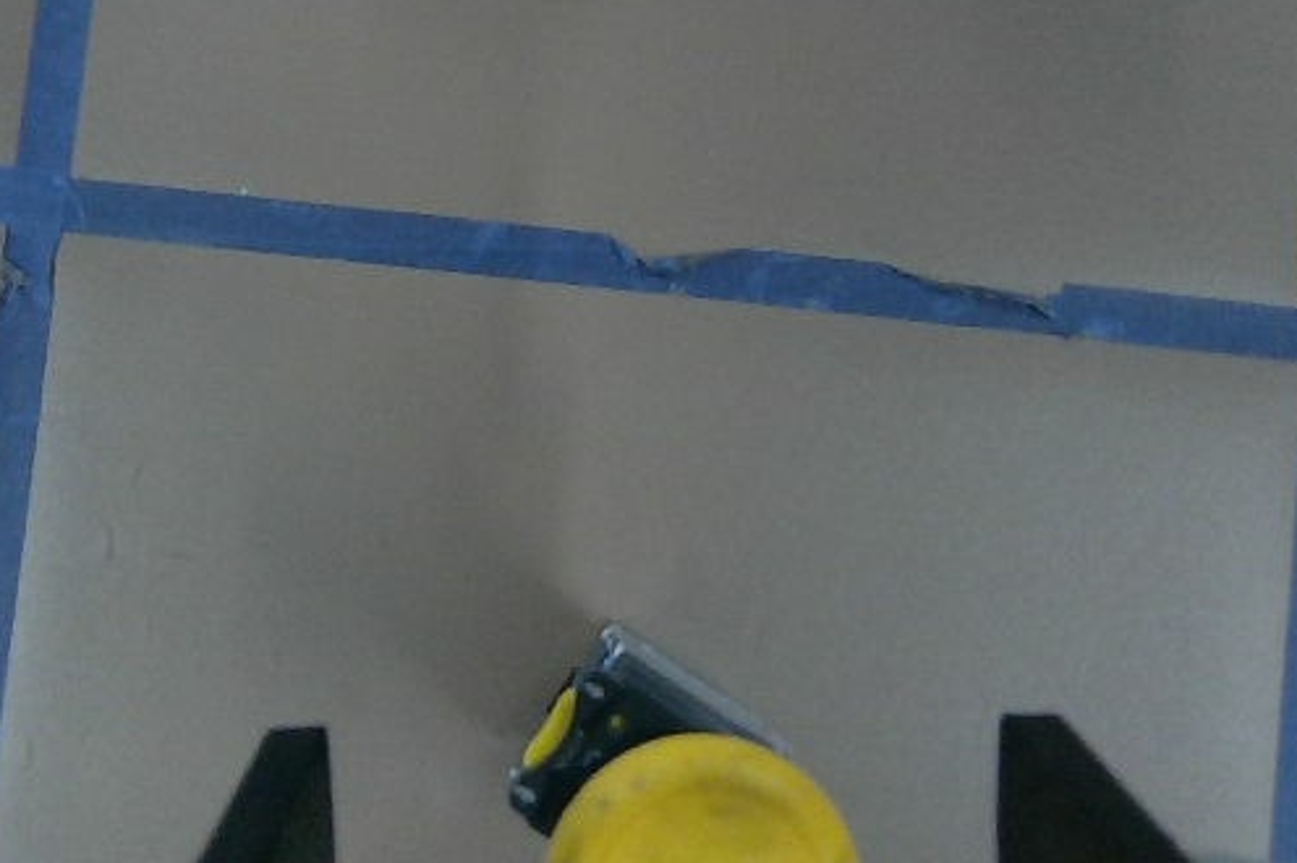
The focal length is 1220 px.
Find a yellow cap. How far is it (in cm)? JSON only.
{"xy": [699, 843], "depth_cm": 14.0}
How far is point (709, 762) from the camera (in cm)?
14.3
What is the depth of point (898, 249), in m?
0.221
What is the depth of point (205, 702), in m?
0.215
